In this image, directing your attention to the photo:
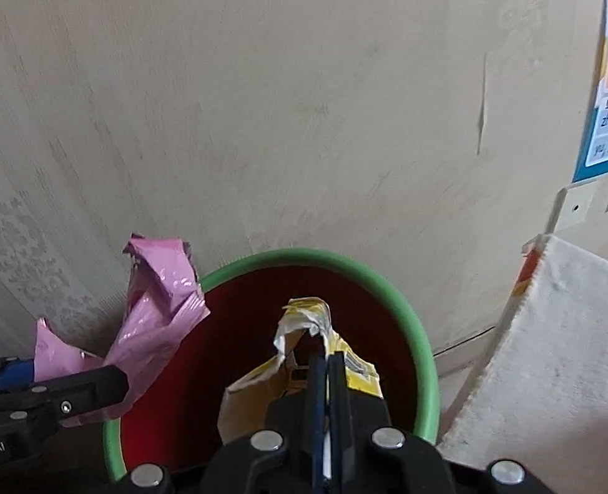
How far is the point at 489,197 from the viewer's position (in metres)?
0.433

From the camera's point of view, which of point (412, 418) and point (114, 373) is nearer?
point (114, 373)

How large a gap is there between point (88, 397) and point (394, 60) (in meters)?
0.319

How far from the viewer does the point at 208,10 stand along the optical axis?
23.0 centimetres

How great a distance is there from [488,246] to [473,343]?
0.849 ft

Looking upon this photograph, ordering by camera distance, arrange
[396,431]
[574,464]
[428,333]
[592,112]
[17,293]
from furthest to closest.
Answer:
1. [428,333]
2. [592,112]
3. [17,293]
4. [574,464]
5. [396,431]

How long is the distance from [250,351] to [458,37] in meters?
0.370

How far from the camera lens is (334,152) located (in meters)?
0.338

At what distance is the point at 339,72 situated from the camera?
28.9cm

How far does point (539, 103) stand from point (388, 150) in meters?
0.199

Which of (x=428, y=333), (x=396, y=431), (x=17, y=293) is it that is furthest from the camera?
(x=428, y=333)

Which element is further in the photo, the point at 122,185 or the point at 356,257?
the point at 356,257

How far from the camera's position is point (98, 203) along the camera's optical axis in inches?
11.85

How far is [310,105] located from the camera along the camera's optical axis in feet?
0.992

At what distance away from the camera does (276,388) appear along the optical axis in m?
0.132

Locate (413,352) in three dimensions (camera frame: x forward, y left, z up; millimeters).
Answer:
(231, -70, -67)

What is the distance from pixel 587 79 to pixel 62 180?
22.61 inches

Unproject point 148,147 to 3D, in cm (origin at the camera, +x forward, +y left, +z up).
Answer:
(28.5, 12.5, 8.1)

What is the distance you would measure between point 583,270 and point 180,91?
38.2cm

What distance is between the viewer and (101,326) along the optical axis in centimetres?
38.9

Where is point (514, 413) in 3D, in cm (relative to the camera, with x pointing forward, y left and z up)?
(22.1, -14.6, -11.6)

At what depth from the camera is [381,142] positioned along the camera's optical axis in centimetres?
34.4

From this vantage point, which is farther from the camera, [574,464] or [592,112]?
[592,112]
